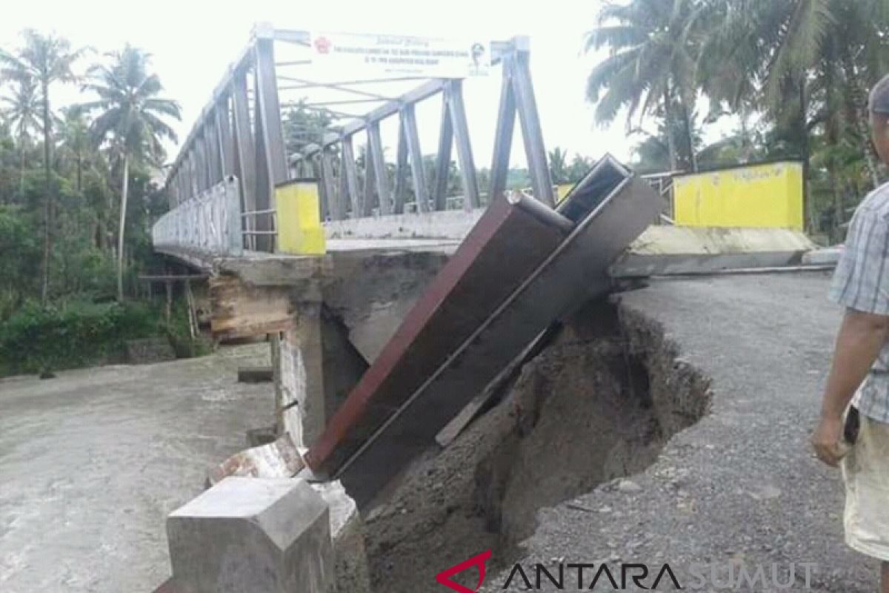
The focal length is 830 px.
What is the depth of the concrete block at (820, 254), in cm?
768.8
